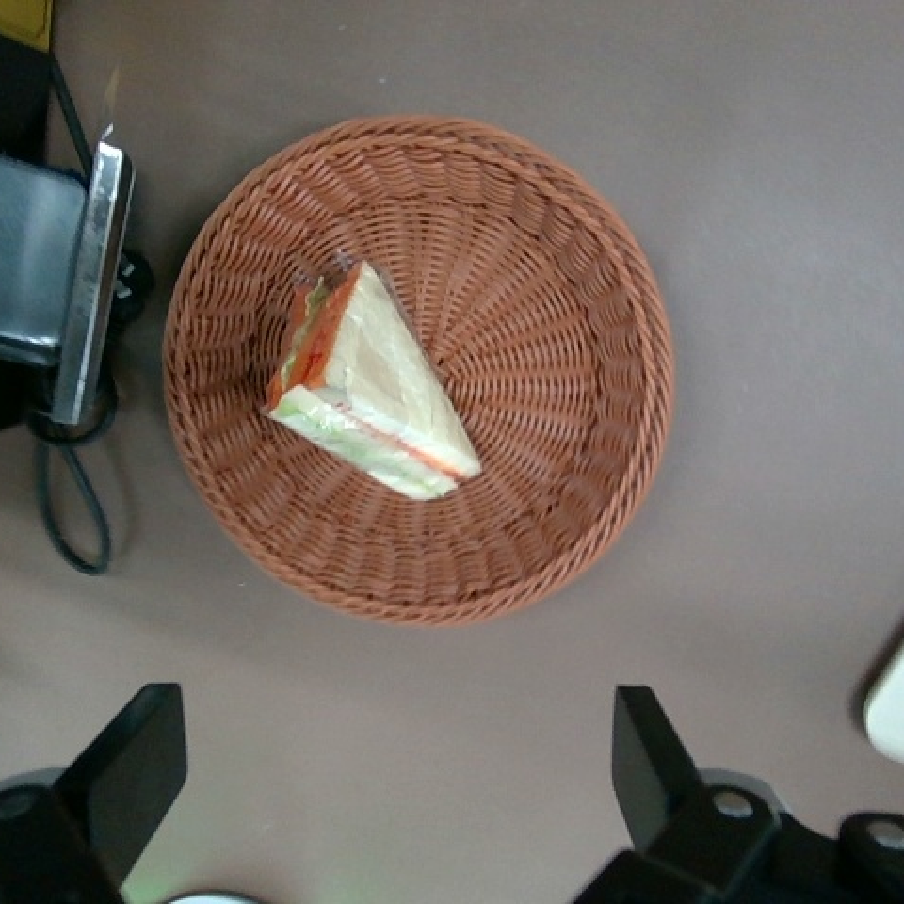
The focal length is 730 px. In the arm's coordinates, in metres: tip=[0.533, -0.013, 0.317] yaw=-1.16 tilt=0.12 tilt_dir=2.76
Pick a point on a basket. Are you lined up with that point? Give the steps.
Basket: at (522, 277)
Where the gripper would land: (479, 424)
Gap right in the image ≈ 0.025 m
Gap up in the image ≈ 0.088 m
Image right, in the arm's axes = (cos(yaw), sin(yaw)) = (cos(-1.16), sin(-1.16)) = (0.399, -0.917)
Image up, in the arm's axes = (-sin(yaw), cos(yaw)) = (0.917, 0.399)
Move = gap right · image right + gap up · image up = 0.025 · (0.399, -0.917) + 0.088 · (0.917, 0.399) = (0.091, 0.012) m
Target = tip + move = (0.533, -0.013) + (0.091, 0.012) = (0.624, -0.001) m
Length of the move = √(0.091² + 0.012²) = 0.092 m
Lined up (within 0.02 m)? 0.092 ≥ 0.02, so no
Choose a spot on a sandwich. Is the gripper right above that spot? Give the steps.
Sandwich: at (355, 387)
Where the gripper would land: (479, 424)
Gap right in the image ≈ -0.054 m
Gap up in the image ≈ 0.039 m
Image right, in the arm's axes = (cos(yaw), sin(yaw)) = (cos(-1.16), sin(-1.16)) = (0.399, -0.917)
Image up, in the arm's axes = (-sin(yaw), cos(yaw)) = (0.917, 0.399)
Move = gap right · image right + gap up · image up = -0.054 · (0.399, -0.917) + 0.039 · (0.917, 0.399) = (0.014, 0.065) m
Target = tip + move = (0.533, -0.013) + (0.014, 0.065) = (0.547, 0.052) m
Length of the move = √(0.014² + 0.065²) = 0.066 m
Lined up (within 0.02 m)? 0.066 ≥ 0.02, so no
